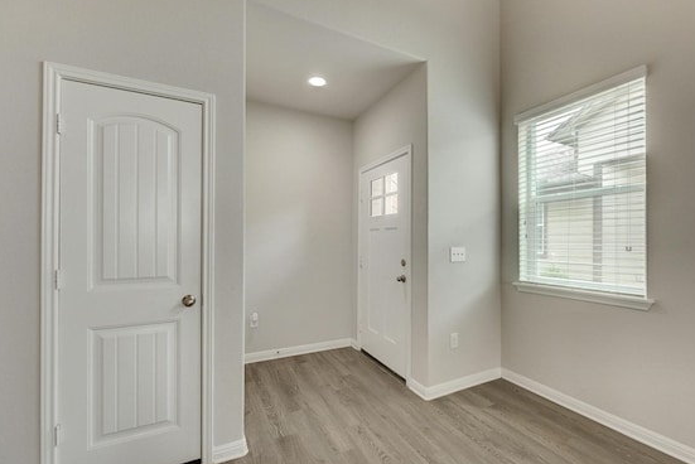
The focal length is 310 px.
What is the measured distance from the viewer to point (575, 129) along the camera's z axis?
2290 mm

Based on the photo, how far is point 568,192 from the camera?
2.32 meters

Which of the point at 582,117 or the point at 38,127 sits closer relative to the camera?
the point at 38,127

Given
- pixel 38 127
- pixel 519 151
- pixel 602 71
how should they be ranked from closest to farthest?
1. pixel 38 127
2. pixel 602 71
3. pixel 519 151

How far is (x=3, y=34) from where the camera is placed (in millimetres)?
1471

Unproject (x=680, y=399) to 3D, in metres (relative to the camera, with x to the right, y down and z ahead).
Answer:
(1.91, 0.96, 1.70)

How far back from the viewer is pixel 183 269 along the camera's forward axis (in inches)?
69.2

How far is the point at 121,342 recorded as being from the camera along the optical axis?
1.64 metres

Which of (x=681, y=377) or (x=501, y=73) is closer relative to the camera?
(x=681, y=377)

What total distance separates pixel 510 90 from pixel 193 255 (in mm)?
2870

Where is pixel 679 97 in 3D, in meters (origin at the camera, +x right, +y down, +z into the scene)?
(1.90, -0.77, 1.74)

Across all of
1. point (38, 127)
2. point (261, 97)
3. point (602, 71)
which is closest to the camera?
point (38, 127)

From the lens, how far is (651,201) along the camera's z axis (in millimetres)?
1838

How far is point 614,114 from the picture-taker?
6.71 ft

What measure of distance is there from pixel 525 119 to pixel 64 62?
303 centimetres

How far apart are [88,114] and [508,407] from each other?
10.5ft

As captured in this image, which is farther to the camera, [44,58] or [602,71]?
[602,71]

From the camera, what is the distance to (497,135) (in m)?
2.84

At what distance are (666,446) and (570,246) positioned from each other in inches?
51.2

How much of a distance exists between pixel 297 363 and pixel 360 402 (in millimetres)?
983

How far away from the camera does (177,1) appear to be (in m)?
1.77

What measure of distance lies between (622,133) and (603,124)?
15 cm

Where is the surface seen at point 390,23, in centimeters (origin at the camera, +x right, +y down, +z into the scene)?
(33, -156, 239)
